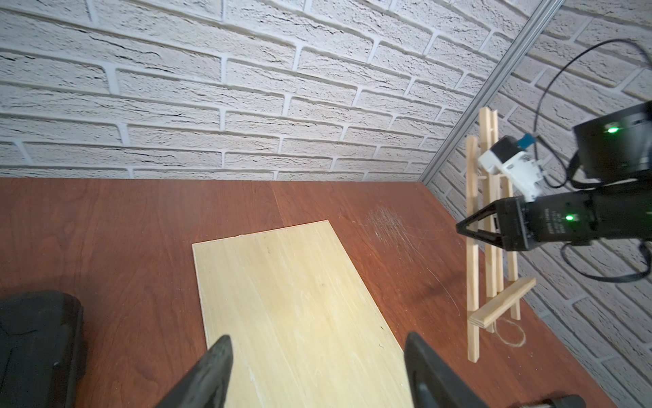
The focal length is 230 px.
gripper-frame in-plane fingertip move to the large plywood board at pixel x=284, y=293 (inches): left 3 and down 9
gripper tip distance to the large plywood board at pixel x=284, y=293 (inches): 13
